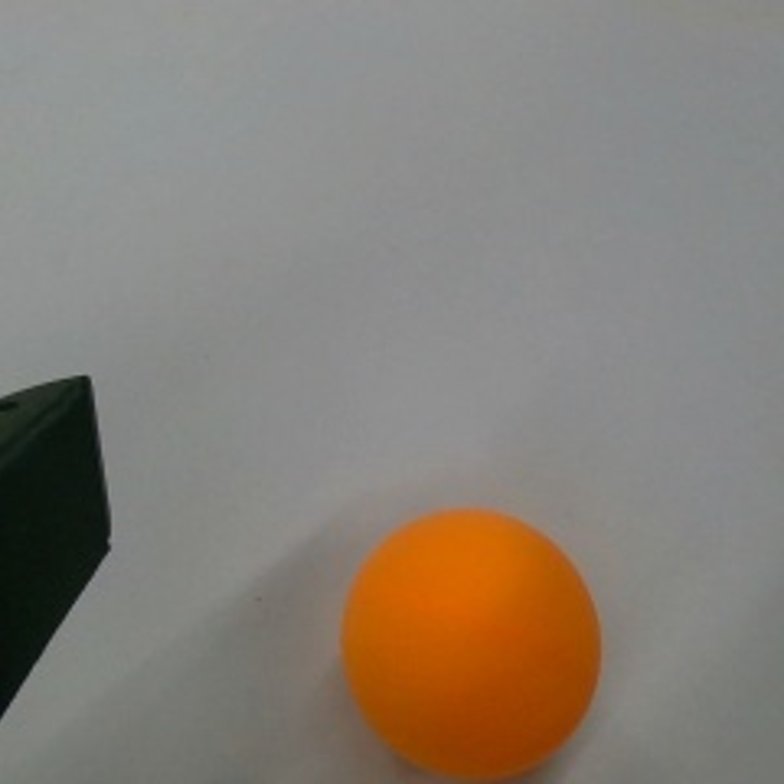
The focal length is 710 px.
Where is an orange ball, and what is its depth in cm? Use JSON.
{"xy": [472, 628], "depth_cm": 9.9}
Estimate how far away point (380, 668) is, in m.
0.102
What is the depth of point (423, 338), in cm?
17.7
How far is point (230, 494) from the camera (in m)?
0.147
